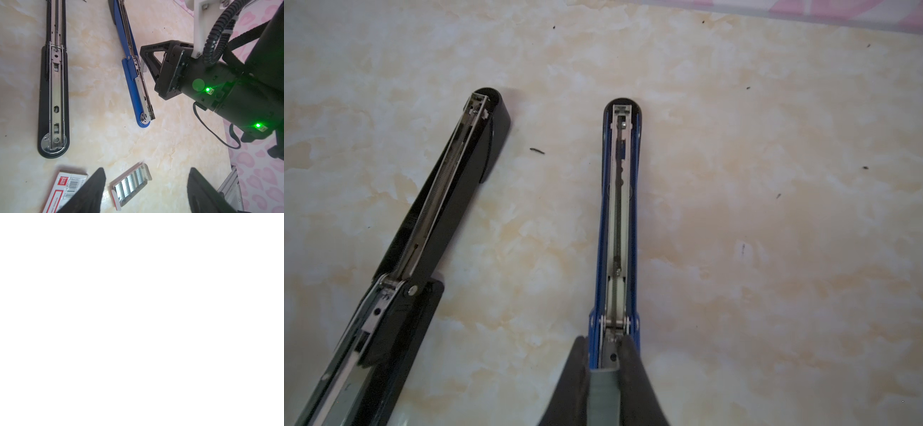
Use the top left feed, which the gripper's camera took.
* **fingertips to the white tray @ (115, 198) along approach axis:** 6.0cm
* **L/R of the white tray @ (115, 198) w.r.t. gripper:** Left
